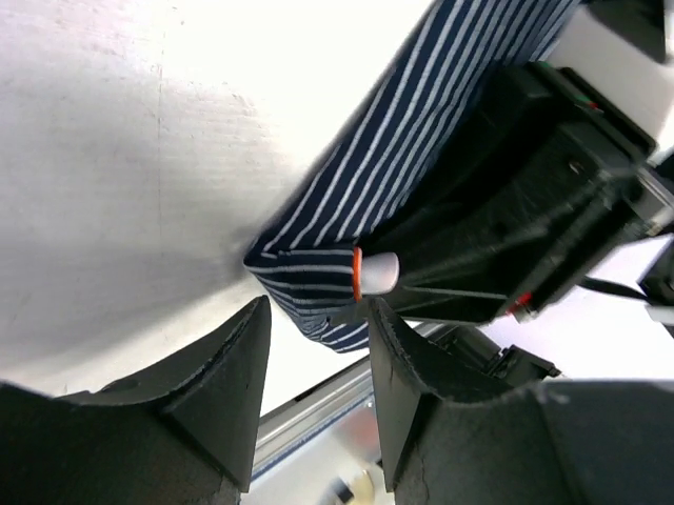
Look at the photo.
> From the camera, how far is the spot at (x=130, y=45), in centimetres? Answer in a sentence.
From the viewpoint of this photo, the spot at (x=130, y=45) is 8.3 centimeters away.
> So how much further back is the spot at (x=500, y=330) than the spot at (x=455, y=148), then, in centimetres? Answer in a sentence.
From the camera, the spot at (x=500, y=330) is more distant than the spot at (x=455, y=148) by 39.2 centimeters.
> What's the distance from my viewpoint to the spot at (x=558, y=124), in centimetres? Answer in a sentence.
The distance between the lens and the spot at (x=558, y=124) is 14.7 centimeters.
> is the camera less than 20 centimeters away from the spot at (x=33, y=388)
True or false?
true
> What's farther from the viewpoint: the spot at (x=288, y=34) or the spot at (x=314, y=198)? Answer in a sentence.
Between the spot at (x=288, y=34) and the spot at (x=314, y=198), the greater distance from the camera belongs to the spot at (x=314, y=198).
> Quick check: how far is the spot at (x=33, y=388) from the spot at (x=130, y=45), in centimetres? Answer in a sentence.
From the spot at (x=33, y=388) to the spot at (x=130, y=45) it is 10.0 centimeters.
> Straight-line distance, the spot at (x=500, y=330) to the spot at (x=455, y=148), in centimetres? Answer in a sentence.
The Euclidean distance from the spot at (x=500, y=330) to the spot at (x=455, y=148) measures 45.4 centimeters.
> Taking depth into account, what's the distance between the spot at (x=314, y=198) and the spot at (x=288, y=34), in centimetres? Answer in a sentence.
The distance of the spot at (x=314, y=198) from the spot at (x=288, y=34) is about 5.7 centimeters.
